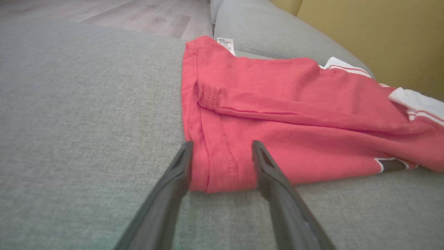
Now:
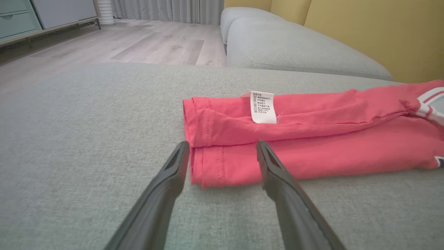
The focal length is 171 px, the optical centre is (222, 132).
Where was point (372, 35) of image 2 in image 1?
[362, 37]
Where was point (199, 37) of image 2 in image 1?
[186, 13]
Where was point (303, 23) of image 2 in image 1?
[295, 14]
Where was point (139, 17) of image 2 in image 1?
out of view
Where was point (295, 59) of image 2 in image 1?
[287, 49]
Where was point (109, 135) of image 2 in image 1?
[36, 116]
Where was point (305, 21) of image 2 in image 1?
[298, 12]
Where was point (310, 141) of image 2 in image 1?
[309, 147]
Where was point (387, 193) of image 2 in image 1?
[391, 218]
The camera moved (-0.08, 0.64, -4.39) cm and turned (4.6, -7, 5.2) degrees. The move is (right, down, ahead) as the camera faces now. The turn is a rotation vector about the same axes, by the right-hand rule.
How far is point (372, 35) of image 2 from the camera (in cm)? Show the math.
Same point in image 1: (362, 37)
Lens distortion: too large to triangulate
Depth by eye ~ 72.3 cm
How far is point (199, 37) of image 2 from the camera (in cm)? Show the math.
Same point in image 1: (186, 13)
Lens distortion: small
Without the rotation = (186, 13) rotated by (-4.6, 7, -5.2) degrees = (199, 37)
Parallax in x = 199 - 199 = 0 px, too small to triangulate
Depth by eye ~ 218.2 cm
